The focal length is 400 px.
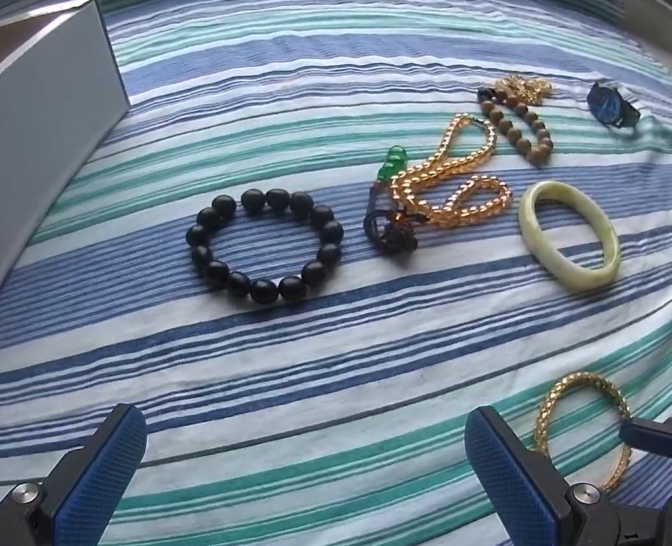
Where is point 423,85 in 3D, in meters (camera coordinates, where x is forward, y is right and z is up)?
(0.297, 0.074, 0.154)

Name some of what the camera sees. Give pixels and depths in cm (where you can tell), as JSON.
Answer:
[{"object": "brown bead bracelet", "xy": [516, 126]}, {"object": "pale green bangle", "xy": [568, 235]}, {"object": "black bead bracelet", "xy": [266, 248]}, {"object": "amber bead necklace", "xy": [455, 181]}, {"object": "gold bangle", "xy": [587, 429]}, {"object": "blue watch", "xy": [613, 107], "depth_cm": 29.7}]

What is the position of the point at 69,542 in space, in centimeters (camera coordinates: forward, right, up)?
(5.3, -5.3, -5.5)

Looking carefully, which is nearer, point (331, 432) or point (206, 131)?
point (331, 432)

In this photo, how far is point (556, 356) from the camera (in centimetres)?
18.4

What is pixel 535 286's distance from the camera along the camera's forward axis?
0.669 ft

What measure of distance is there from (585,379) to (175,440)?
205mm

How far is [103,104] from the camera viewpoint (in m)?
0.230

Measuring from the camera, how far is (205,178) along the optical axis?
0.744 ft

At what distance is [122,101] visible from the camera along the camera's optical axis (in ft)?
0.817

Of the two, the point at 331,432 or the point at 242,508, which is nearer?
the point at 242,508

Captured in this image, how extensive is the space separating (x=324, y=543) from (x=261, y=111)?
0.263 m

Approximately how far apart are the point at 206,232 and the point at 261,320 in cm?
5.5

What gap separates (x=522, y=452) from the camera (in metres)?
0.084

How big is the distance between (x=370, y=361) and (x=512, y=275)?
9.7 centimetres

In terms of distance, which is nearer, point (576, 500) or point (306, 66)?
point (576, 500)

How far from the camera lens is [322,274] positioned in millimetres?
191

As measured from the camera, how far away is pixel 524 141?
26.1 centimetres
